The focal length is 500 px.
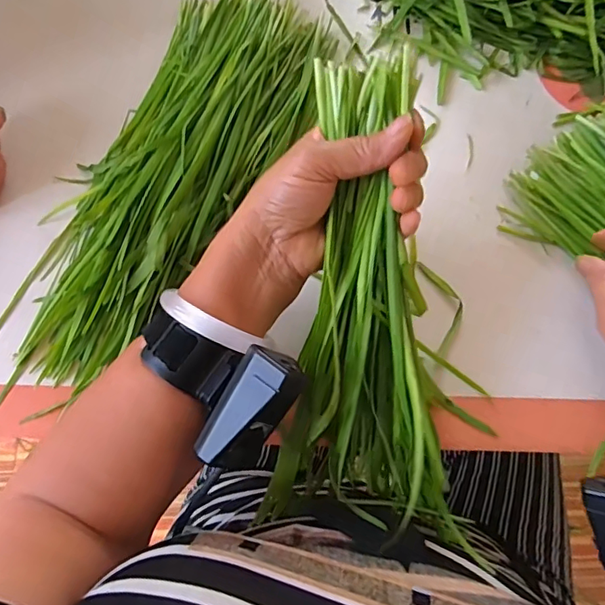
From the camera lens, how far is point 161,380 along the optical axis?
0.28m

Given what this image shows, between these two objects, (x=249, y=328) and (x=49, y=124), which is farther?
(x=49, y=124)

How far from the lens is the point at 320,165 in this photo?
0.27m

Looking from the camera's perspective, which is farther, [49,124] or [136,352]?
[49,124]

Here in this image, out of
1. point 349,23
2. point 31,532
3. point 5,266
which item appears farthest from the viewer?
point 349,23

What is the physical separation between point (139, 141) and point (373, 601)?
0.32 metres

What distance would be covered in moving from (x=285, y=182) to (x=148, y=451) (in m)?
0.17

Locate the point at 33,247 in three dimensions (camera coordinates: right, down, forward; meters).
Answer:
(-0.201, -0.041, 0.367)

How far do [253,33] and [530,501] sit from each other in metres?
0.51

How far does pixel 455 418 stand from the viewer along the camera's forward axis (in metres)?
0.34

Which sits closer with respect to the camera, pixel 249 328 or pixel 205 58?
pixel 249 328

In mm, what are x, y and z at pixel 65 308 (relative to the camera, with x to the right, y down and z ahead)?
(-161, 4, 337)

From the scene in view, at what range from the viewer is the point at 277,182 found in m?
0.28

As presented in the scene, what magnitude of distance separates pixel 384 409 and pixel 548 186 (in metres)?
0.21

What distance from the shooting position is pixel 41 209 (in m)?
0.38

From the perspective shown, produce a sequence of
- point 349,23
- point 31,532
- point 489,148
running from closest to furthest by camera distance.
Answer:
point 31,532 < point 489,148 < point 349,23

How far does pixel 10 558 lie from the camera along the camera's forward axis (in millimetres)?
246

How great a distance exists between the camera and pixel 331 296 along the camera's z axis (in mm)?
294

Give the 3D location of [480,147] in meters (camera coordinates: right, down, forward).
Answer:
(0.142, -0.123, 0.399)

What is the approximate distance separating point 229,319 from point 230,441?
0.226 ft

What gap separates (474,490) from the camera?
1.723 ft

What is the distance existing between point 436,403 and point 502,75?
0.942ft

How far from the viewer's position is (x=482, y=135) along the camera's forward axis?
0.40m
